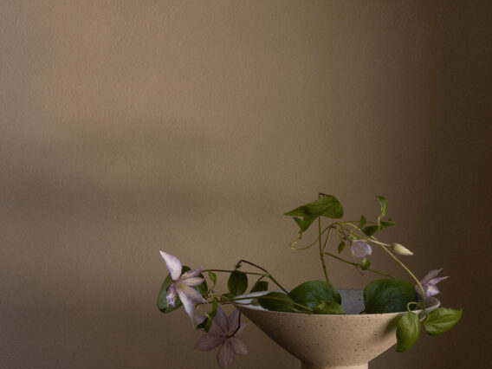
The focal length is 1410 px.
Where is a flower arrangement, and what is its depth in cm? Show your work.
Position in the image: (310, 291)
Opposite edges: (157, 299), (440, 270)
Size in the image = √((440 − 157)² + (299 − 270)²) = 284 px
Physical size ≈ 28.6 cm
Distance from the camera = focal length × physical size ÷ size in the image = 1410 × 28.6 ÷ 284 = 142.0 cm
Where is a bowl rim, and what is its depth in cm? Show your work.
Position in the image: (251, 307)
Opposite edges: (234, 303), (436, 307)
Size in the image = √((436 − 234)² + (307 − 303)²) = 202 px
Physical size ≈ 20.4 cm
Distance from the camera = focal length × physical size ÷ size in the image = 1410 × 20.4 ÷ 202 = 142.4 cm
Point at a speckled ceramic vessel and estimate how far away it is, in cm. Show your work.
Position in the image: (332, 351)
Opposite edges: (242, 313), (366, 363)
Size in the image = √((366 − 242)² + (363 − 313)²) = 134 px
Physical size ≈ 13.4 cm
Distance from the camera = focal length × physical size ÷ size in the image = 1410 × 13.4 ÷ 134 = 141.0 cm
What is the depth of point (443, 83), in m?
1.661
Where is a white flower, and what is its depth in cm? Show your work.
Position in the image: (184, 287)
Opposite edges: (166, 252), (198, 322)
Size in the image = √((198 − 166)² + (322 − 252)²) = 77 px
Physical size ≈ 7.5 cm
Distance from the camera = focal length × physical size ÷ size in the image = 1410 × 7.5 ÷ 77 = 137.3 cm
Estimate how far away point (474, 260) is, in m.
1.669
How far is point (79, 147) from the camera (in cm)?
166.6
